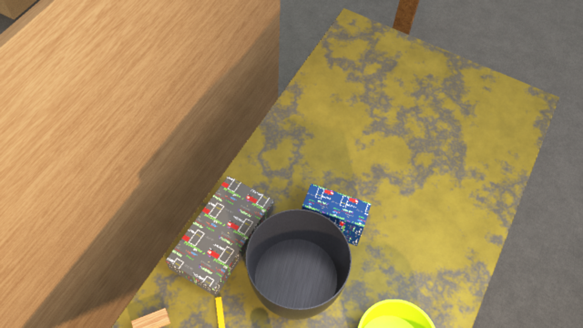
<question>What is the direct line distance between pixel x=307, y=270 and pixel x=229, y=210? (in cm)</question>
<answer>21.9</answer>
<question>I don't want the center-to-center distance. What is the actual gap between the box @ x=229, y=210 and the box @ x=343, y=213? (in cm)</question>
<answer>7.2</answer>
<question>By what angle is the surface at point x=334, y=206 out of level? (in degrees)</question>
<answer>0</answer>
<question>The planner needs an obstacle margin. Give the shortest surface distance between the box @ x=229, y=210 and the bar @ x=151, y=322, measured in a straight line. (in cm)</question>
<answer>7.8</answer>
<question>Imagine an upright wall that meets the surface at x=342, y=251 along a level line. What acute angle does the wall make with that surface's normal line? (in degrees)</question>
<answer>85</answer>
